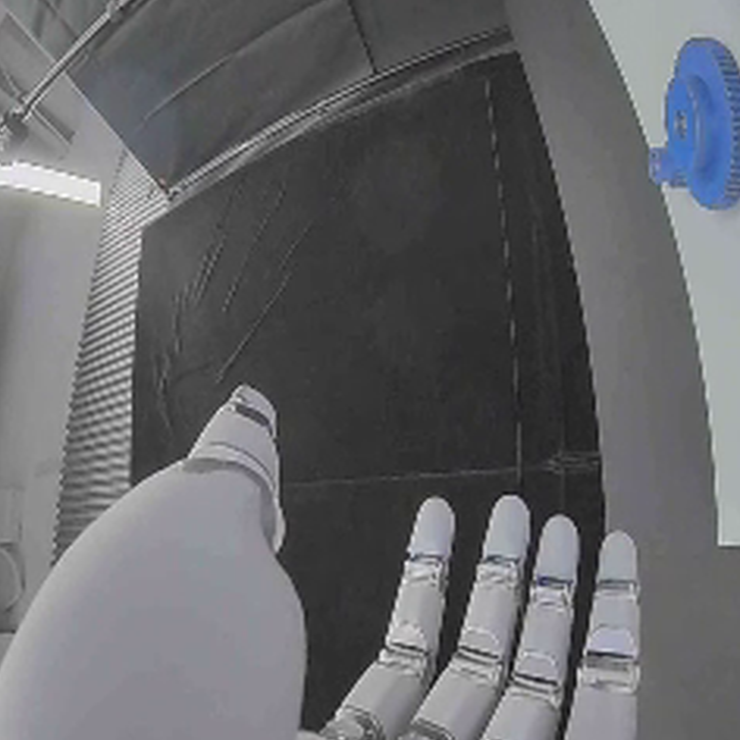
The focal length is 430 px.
Question: What depth would a depth sensor at the camera report for the spot at column 211, row 268, in feet?
Answer: 4.0 feet

Question: Not the pixel distance, the real one: how far is the spot at column 211, row 268 from the spot at column 186, row 318, in feet?
Answer: 0.5 feet

Question: How far is the spot at column 126, row 230 located from the spot at column 158, row 164, in feet?
Answer: 1.0 feet

Question: Estimate how far from the lens the spot at column 377, row 92 is. I need it in feet.
Answer: 3.7 feet

